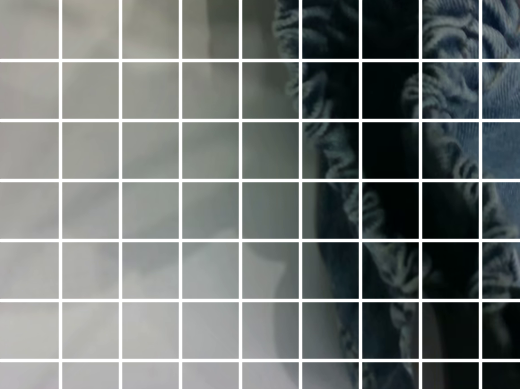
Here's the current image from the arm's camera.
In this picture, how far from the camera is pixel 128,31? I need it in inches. 5.2
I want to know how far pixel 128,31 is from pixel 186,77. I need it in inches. 0.7
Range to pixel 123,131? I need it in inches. 5.5
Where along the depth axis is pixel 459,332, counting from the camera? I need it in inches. 4.0
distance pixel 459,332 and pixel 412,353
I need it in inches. 1.1
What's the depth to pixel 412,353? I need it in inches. 5.1
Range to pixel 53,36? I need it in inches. 4.9
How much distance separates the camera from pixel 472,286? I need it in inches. 4.5
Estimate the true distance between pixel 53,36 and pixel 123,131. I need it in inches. 1.1
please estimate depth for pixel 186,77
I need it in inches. 5.7
